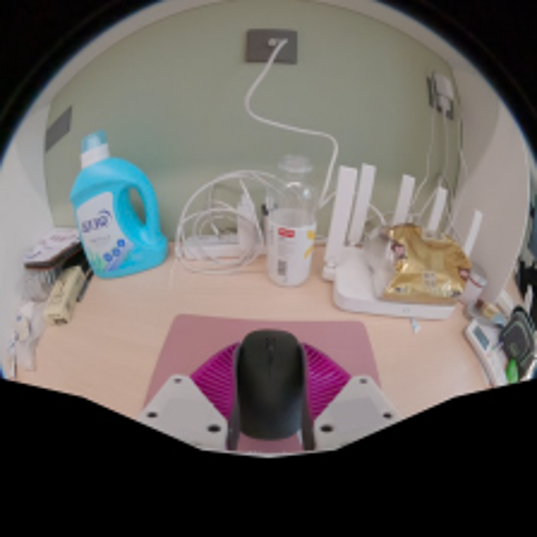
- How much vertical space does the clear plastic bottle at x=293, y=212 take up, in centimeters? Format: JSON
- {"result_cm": 18.0}
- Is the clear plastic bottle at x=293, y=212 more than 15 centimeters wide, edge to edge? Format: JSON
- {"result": false}
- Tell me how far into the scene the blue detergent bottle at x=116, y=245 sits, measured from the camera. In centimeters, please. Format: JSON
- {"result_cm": 29.0}
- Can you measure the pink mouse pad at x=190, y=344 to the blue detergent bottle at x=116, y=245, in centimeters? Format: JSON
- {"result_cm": 22.1}
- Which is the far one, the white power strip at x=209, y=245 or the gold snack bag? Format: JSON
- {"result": "white power strip"}
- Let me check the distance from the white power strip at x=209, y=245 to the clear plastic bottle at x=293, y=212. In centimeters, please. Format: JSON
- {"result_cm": 17.8}
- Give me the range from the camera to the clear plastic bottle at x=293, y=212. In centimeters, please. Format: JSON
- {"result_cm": 25.5}
